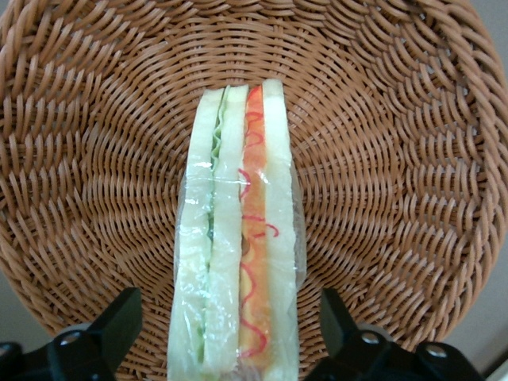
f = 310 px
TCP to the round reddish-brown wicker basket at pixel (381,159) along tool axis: 4.3 cm
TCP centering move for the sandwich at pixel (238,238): right by 0.5 cm, up by 4.0 cm
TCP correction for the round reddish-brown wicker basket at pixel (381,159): right by 9.2 cm, up by 6.9 cm
